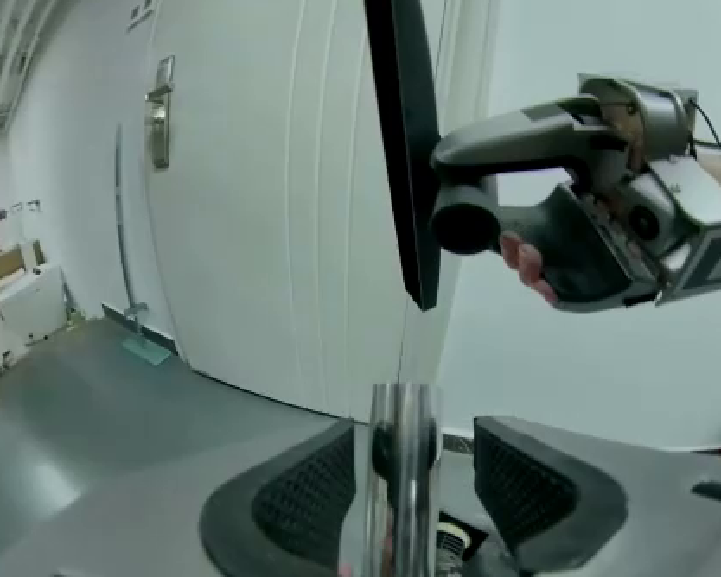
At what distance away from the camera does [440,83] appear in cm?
42.0

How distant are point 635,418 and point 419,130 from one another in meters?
0.98

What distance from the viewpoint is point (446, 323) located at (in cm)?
59.0

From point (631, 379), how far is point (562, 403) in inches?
8.33

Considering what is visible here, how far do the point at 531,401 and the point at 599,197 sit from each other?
68.3 cm

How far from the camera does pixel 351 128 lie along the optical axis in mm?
513

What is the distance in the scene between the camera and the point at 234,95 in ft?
1.87

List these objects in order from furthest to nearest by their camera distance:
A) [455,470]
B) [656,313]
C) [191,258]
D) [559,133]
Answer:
[191,258] → [455,470] → [656,313] → [559,133]

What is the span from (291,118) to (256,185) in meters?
0.18

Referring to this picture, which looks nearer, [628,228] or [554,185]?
[628,228]

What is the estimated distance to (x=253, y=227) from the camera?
2.249 ft

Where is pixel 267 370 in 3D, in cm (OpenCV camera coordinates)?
(-32.9, 27.9, 88.7)

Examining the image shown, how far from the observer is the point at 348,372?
76.1 centimetres

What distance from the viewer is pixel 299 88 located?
516 millimetres

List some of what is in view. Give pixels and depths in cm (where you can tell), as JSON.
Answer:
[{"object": "chrome wand", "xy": [400, 551]}, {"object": "nozzle", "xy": [405, 137], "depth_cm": 15.3}]

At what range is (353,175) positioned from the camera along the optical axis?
1.802 feet

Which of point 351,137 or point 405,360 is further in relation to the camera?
point 405,360

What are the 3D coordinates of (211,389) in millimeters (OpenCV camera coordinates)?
(-617, 398, 995)
